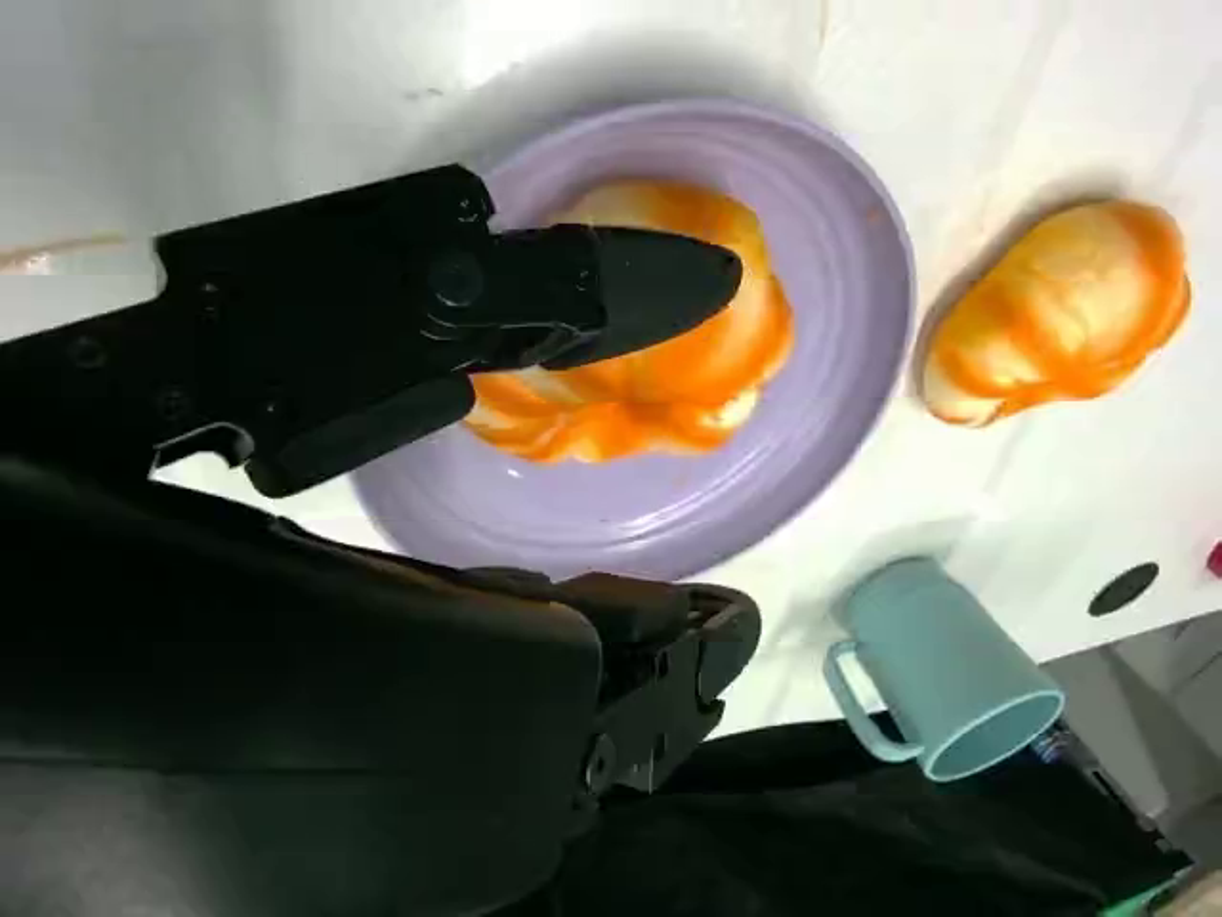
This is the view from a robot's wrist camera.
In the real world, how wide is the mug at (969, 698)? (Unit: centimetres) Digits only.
11.6
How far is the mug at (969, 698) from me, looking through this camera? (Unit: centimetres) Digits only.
36.2
